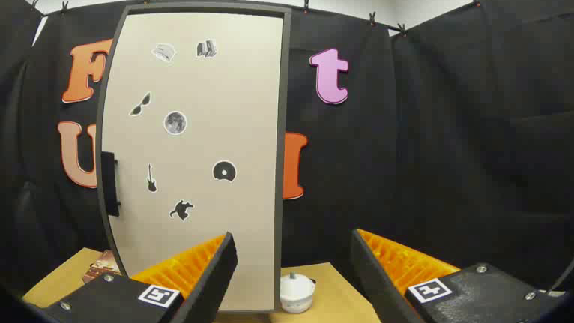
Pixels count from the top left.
(1) Which one is closer to the lens, the small white pot at <297, 293> or the cabinet door at <195, 159>, in this image?
Solution: The cabinet door.
(2) How far from the point at <265, 157> is the point at <383, 98>? No need to be exact.
Solution: 36 inches.
(3) Guess how far the point at <265, 157> is from the lens. No need to be exact.
Solution: 19 inches.
(4) Find the depth of the point at <291, 162>. No need to be exact.
Solution: 41 inches.
